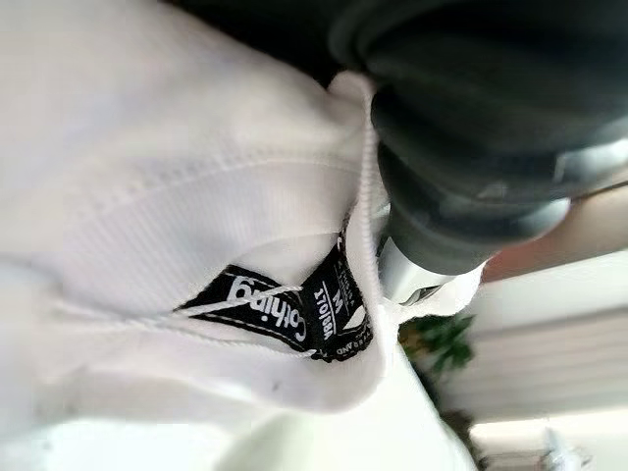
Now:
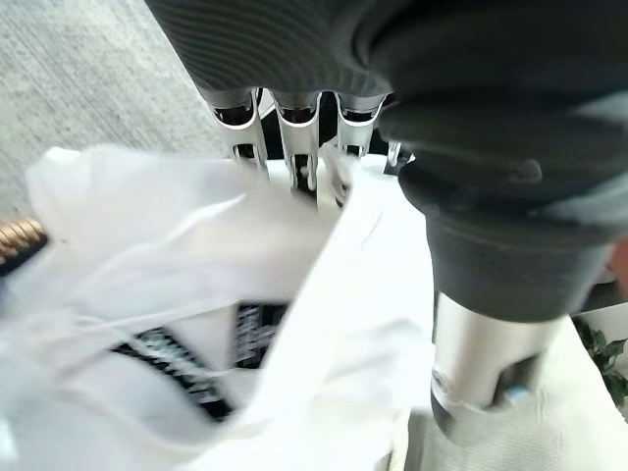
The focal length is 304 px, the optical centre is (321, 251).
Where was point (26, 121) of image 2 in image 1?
out of view
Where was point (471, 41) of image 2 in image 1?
on the gripper
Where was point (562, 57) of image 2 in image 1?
on the gripper
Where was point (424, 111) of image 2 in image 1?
on the gripper
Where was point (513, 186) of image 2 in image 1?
on the gripper
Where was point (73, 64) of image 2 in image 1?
out of view
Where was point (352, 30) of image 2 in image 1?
on the gripper
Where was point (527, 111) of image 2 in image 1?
on the gripper
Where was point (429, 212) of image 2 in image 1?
on the gripper
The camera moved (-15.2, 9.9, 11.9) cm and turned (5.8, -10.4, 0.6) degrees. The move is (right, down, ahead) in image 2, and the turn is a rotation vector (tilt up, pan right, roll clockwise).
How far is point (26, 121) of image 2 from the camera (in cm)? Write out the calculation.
Same point in image 1: out of view, so can't triangulate
Depth ≈ 41.8 cm
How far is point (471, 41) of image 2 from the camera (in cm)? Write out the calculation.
Same point in image 1: it moves with the camera, so can't triangulate
Depth ≈ 4.0 cm
